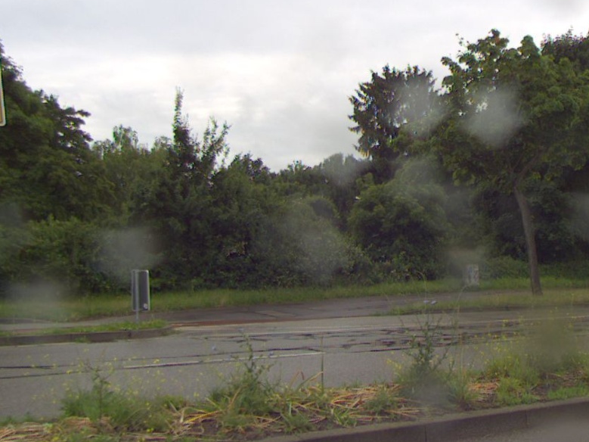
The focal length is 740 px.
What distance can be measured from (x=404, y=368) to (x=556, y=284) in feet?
71.8

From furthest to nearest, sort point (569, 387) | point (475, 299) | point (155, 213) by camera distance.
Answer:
point (155, 213) > point (475, 299) > point (569, 387)

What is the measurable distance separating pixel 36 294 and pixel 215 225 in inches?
261

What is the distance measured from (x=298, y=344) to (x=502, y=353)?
445 cm

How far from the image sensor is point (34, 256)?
2719 cm

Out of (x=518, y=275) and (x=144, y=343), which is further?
(x=518, y=275)

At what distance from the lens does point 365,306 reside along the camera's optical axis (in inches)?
886

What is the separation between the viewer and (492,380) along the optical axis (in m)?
6.29

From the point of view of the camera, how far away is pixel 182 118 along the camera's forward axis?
91.6ft

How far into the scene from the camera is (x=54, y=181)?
39.6 m

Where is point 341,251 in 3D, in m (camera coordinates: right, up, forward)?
(1.90, -1.17, 29.34)

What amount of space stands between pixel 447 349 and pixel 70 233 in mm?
21731

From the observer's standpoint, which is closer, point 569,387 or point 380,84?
point 569,387

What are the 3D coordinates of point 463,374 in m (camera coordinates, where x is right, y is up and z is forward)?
(1.37, -1.20, 5.92)

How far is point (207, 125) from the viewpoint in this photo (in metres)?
28.8

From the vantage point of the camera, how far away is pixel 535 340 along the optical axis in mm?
7110

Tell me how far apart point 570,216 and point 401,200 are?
821 cm

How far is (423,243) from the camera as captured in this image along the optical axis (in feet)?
105

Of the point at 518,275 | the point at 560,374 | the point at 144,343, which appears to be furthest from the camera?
the point at 518,275

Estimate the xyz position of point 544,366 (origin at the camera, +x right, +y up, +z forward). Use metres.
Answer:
(2.37, -1.33, 6.87)

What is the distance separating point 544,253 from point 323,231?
13219 millimetres

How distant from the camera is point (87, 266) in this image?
1068 inches

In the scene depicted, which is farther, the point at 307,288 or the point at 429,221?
the point at 429,221
